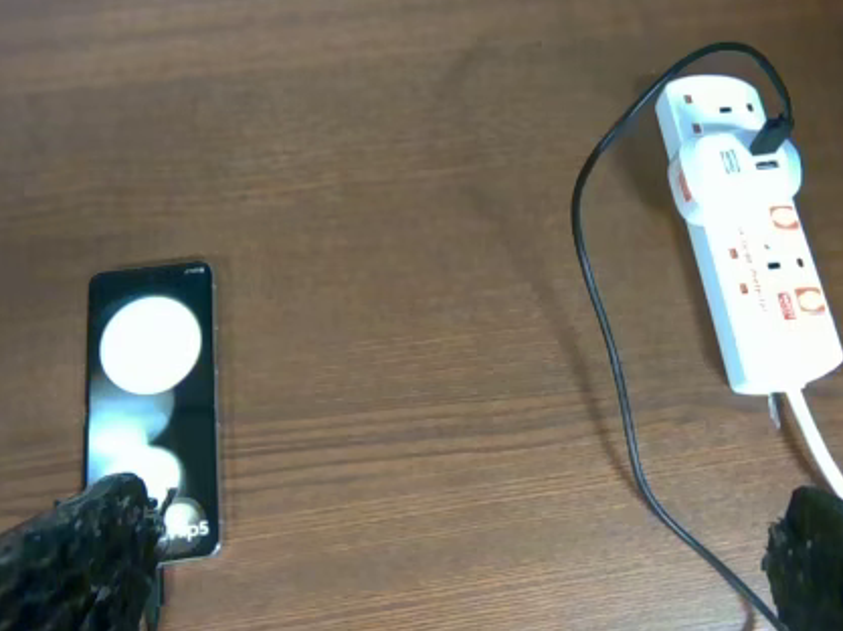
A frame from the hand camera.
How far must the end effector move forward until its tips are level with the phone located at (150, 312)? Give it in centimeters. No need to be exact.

27

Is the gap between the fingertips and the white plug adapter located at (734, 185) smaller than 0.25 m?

no

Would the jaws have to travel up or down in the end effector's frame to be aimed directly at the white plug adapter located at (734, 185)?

down

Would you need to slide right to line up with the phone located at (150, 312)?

no

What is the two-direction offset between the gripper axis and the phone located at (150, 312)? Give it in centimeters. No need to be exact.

left by 19, down by 11

